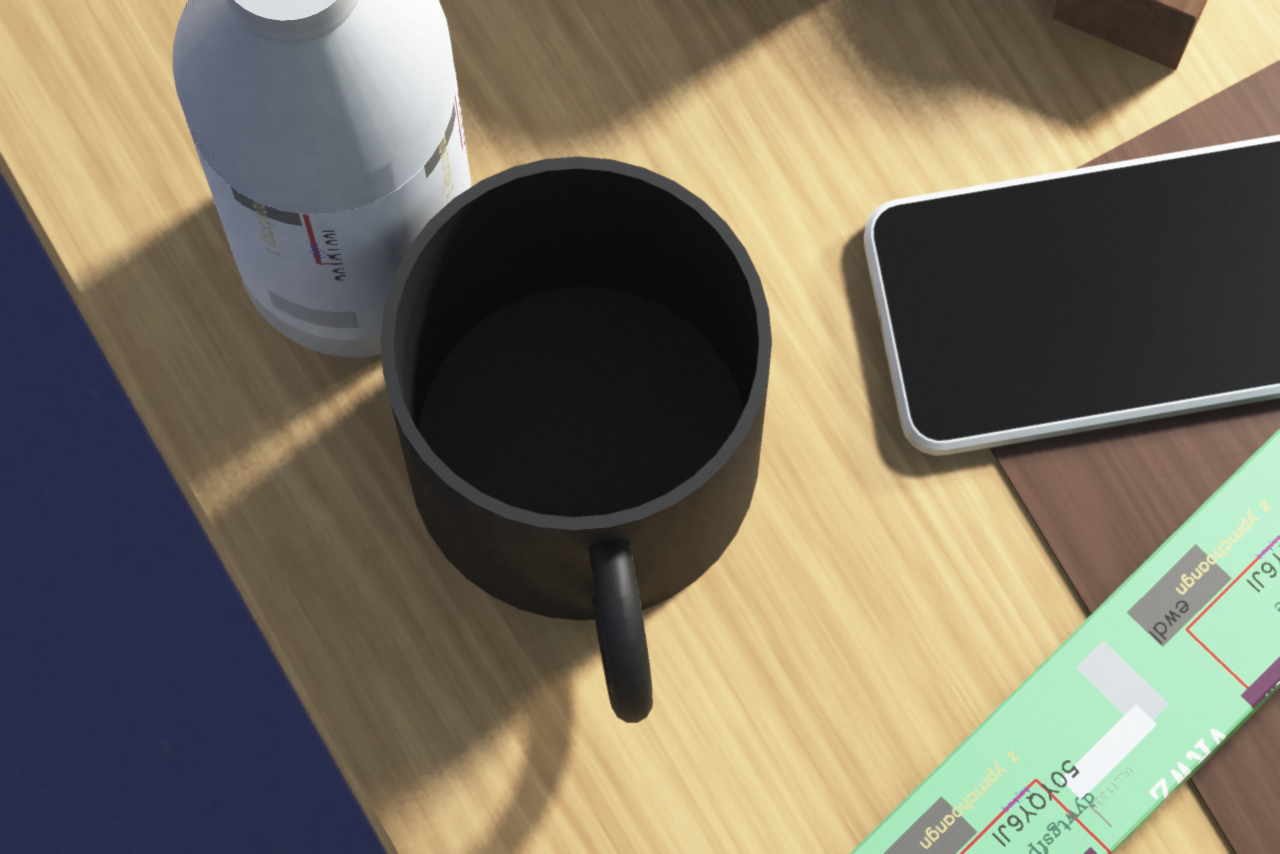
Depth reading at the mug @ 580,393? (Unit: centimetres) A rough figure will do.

90 cm

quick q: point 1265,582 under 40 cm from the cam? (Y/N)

N

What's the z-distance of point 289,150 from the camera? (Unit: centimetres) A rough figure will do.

78 cm

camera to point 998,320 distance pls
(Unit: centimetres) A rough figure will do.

90 cm

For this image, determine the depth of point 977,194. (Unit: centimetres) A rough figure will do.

91 cm

